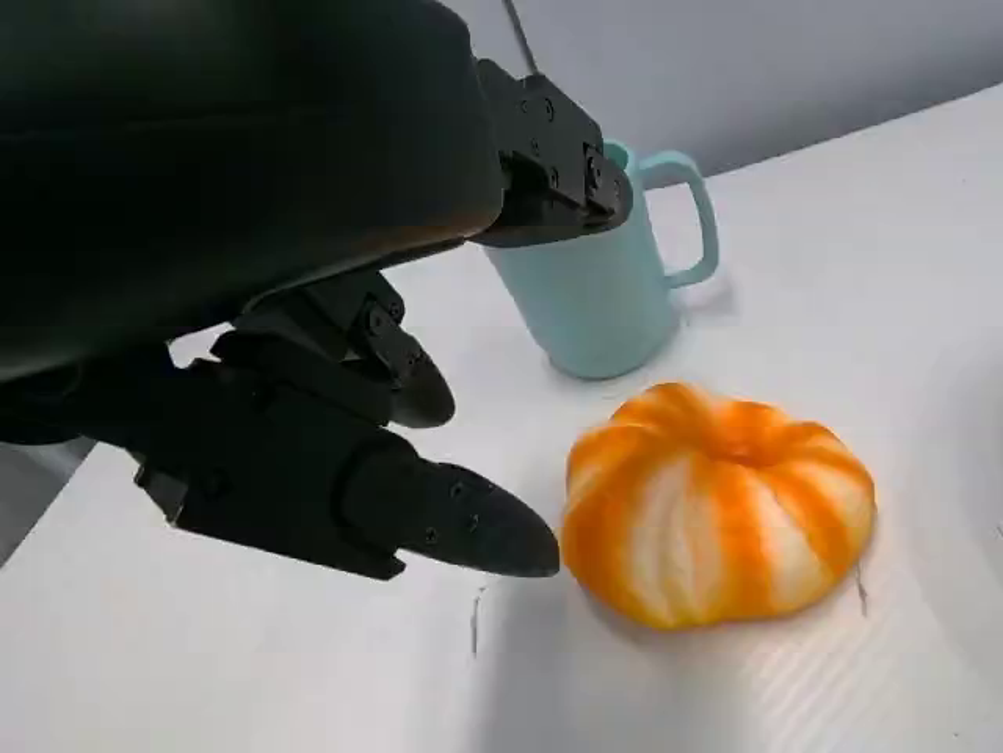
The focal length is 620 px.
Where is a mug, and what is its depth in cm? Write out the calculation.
Location: (590, 291)
Edges: (533, 335), (703, 182)
Size in pixels = sqrt((703 - 533)**2 + (335 - 182)**2) = 229 px
Actual size ~ 10.7 cm
Distance = focal length * actual size / size in pixels = 620 * 10.7 / 229 = 29.0 cm
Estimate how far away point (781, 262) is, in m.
0.34
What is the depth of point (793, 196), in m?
0.38
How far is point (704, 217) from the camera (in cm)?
28.7
